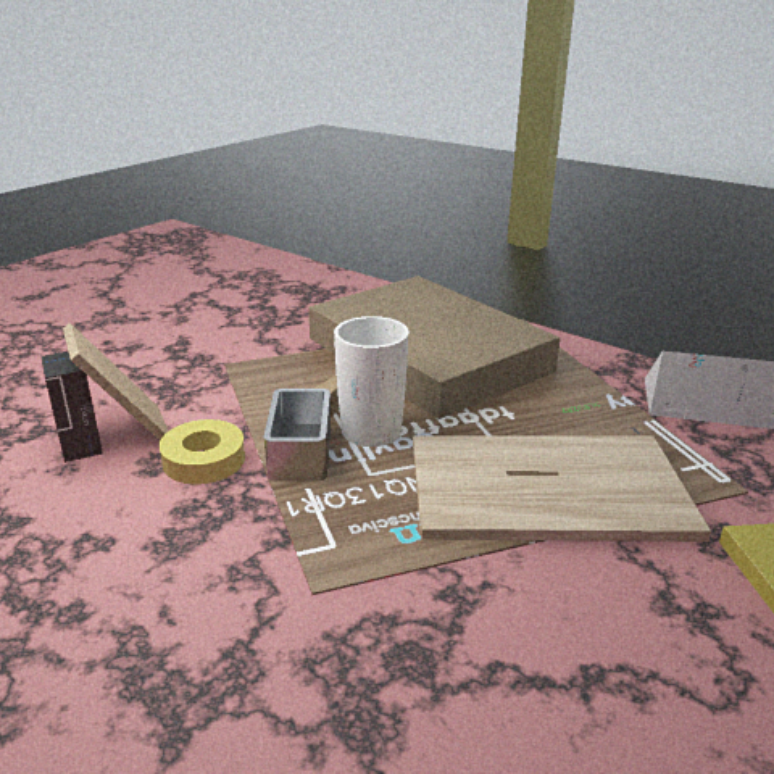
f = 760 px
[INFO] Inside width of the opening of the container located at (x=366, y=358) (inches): 2.2 inches
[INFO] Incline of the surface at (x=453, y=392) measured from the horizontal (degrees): 90°
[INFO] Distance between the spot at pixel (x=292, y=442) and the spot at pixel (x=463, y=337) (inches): 9.3 inches
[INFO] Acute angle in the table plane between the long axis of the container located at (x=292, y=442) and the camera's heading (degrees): 1°
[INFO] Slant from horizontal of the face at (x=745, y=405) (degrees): 90°
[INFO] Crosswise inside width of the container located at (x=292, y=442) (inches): 1.5 inches
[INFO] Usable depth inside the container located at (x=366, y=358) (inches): 3.5 inches
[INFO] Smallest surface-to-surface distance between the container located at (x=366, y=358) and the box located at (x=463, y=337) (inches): 1.2 inches
